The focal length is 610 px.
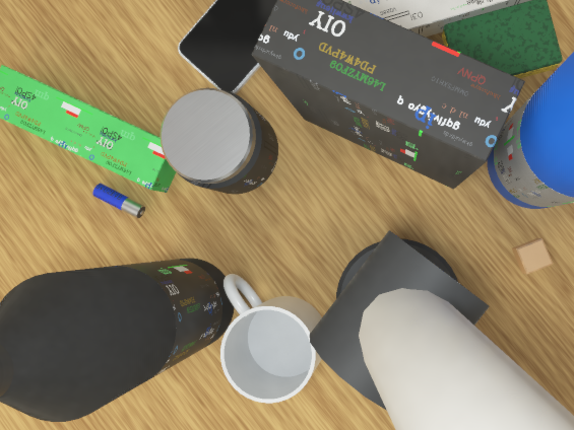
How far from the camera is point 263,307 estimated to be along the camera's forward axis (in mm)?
502

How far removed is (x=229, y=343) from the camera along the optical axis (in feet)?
1.705

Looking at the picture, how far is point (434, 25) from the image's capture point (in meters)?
0.542

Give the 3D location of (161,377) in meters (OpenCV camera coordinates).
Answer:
(-0.121, 0.158, 0.603)

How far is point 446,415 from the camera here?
22.9 centimetres

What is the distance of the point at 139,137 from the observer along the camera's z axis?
1.880ft

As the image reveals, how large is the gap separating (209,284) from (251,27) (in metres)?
0.246

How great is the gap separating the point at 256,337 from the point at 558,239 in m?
0.294

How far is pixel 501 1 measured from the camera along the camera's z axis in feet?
1.712

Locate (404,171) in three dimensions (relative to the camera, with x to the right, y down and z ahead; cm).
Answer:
(11.0, -4.0, 56.7)

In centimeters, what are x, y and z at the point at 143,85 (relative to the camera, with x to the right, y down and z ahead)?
(-14.0, -12.7, 61.6)

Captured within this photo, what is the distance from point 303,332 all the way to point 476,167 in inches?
10.25

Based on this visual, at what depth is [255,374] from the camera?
1.820 ft

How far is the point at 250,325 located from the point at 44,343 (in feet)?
0.907

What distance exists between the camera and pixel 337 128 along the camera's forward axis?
0.527 meters

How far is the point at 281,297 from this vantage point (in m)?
0.570
